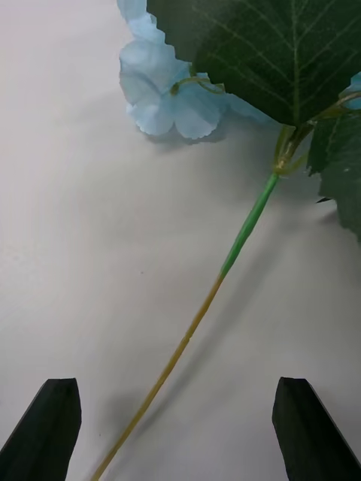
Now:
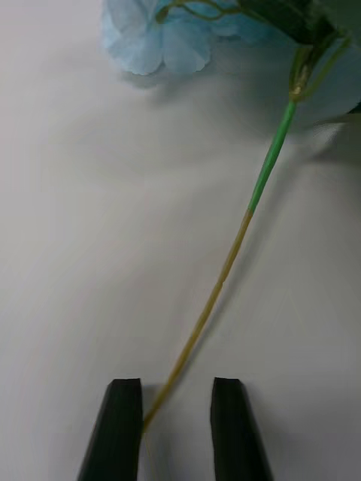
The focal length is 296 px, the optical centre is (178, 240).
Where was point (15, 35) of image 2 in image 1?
[53, 99]
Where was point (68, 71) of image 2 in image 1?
[101, 132]
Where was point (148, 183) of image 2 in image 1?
[176, 240]
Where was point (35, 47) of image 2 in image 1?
[71, 110]
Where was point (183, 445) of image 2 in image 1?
out of view
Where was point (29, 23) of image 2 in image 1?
[66, 88]
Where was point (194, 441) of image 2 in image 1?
out of view
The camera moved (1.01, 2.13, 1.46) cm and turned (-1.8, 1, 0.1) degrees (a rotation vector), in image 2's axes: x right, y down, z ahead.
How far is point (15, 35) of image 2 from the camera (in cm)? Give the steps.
In image 1: (53, 99)
Lens distortion: too large to triangulate
Depth ≈ 16.3 cm
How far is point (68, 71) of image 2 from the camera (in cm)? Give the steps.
In image 1: (101, 132)
Lens distortion: small
Corrected for the turn = (101, 132) rotated by (1.8, -1, -0.1) degrees = (94, 121)
Parallax in y = 121 - 71 = 50 px
Pixels from centre = 121 - 240 = -119 px
Depth = (focal length × move down - pixels from centre × move ahead) / parallax = (296 × 2.13 - (-119) × 1.46) / 50 = (630.48 - (-173.74)) / 50 = 804.22 / 50 = 16.1 cm
